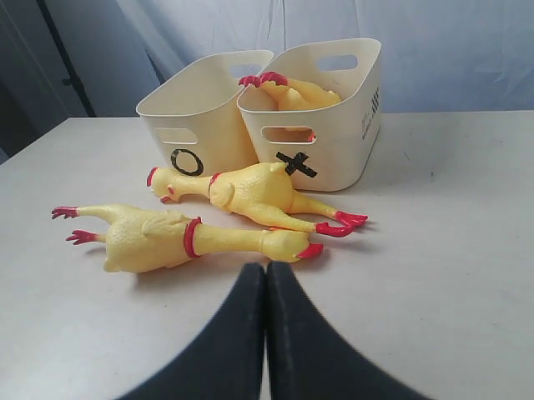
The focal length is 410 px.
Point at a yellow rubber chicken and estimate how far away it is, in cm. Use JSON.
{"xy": [145, 241], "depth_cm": 50.4}
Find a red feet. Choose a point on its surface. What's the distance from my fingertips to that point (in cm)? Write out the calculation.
Where the fingertips would meet: at (264, 291), depth ≈ 12.0 cm
Red feet: at (82, 237), depth ≈ 60.5 cm
Forward = object depth - fingertip depth = 60.5 - 12.0 = 48.5 cm
Right of the fingertips ≈ -26.8 cm
Down from the fingertips ≈ 4.8 cm
Distance = sqrt(forward^2 + right^2 + down^2) = sqrt(48.5^2 + (-26.8)^2 + 4.8^2) = 55.6 cm
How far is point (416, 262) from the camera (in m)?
0.47
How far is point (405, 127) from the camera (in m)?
0.70
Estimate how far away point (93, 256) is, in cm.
62.2
